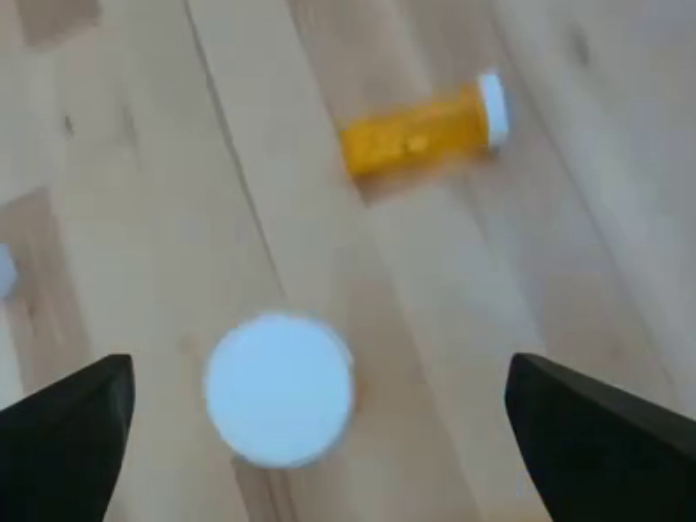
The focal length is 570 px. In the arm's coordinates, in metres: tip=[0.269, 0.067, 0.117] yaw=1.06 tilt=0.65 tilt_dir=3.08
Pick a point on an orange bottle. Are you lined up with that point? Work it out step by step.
Orange bottle: pixel (457, 126)
Where the gripper would land if it went straight down: (395, 393)
Error right in the picture ≈ 0.029 m
Error up in the picture ≈ 0.099 m
Picture right, in the arm's axes = (cos(yaw), sin(yaw)) = (cos(1.06), sin(1.06)) = (0.489, 0.872)
Picture up, in the arm's axes = (-sin(yaw), cos(yaw)) = (-0.872, 0.489)
Move = error right × picture right + error up × picture up = 0.029 × (0.489, 0.872) + 0.099 × (-0.872, 0.489) = (-0.072, 0.074) m
Goal = tip + move = (0.269, 0.067) + (-0.072, 0.074) = (0.197, 0.141) m
Length of the move = √((-0.072)² + 0.074²) = 0.103 m
Lined up (within 0.02 m)? 0.103 ≥ 0.02, so no
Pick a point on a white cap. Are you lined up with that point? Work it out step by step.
White cap: pixel (281, 364)
Where the gripper would land if it went straight down: (395, 393)
Error right in the picture ≈ -0.025 m
Error up in the picture ≈ 0.008 m
Picture right, in the arm's axes = (cos(yaw), sin(yaw)) = (cos(1.06), sin(1.06)) = (0.489, 0.872)
Picture up, in the arm's axes = (-sin(yaw), cos(yaw)) = (-0.872, 0.489)
Move = error right × picture right + error up × picture up = -0.025 × (0.489, 0.872) + 0.008 × (-0.872, 0.489) = (-0.019, -0.018) m
Goal = tip + move = (0.269, 0.067) + (-0.019, -0.018) = (0.250, 0.049) m
Length of the move = √((-0.019)² + (-0.018)²) = 0.026 m
Lined up (within 0.02 m)? 0.026 ≥ 0.02, so no
